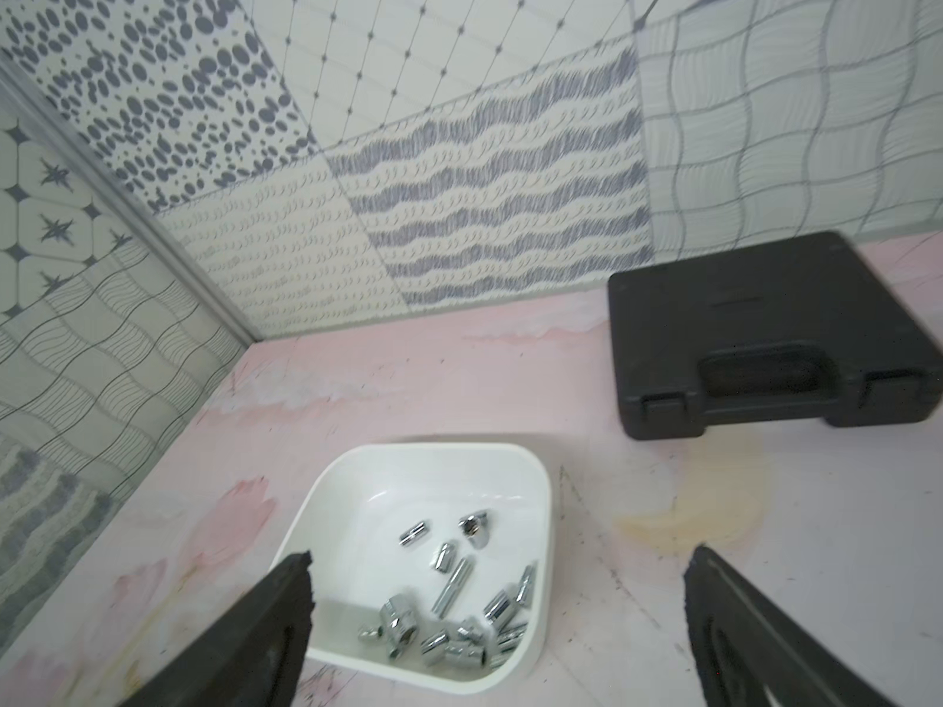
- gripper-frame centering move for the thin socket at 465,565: 3 cm left; 24 cm down
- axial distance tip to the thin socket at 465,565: 18 cm
